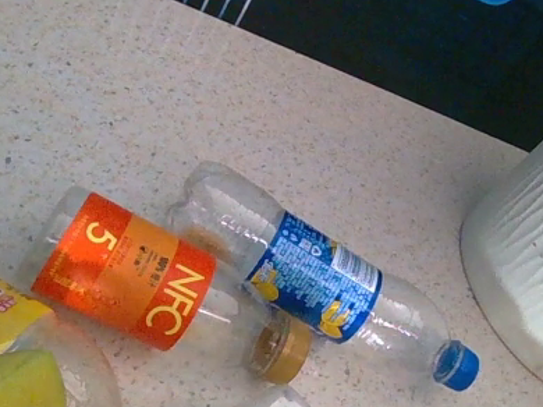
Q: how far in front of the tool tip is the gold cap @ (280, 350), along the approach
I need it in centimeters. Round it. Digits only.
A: 16
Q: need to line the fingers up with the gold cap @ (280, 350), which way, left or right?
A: left
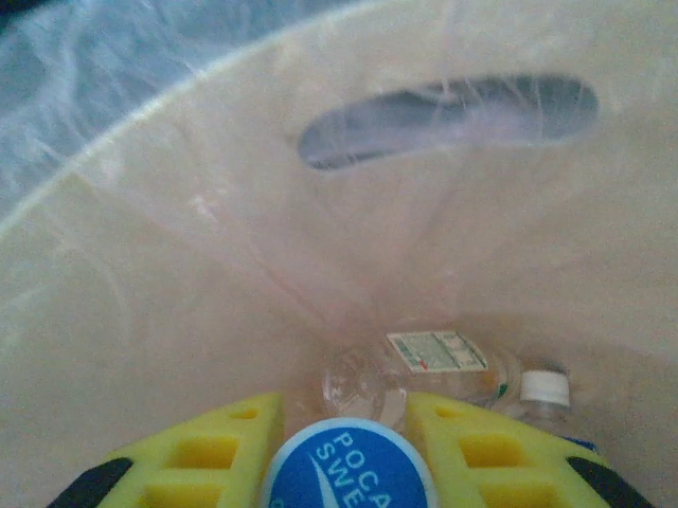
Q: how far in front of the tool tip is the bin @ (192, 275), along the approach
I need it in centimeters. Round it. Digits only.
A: 5
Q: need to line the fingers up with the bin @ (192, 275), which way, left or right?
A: left
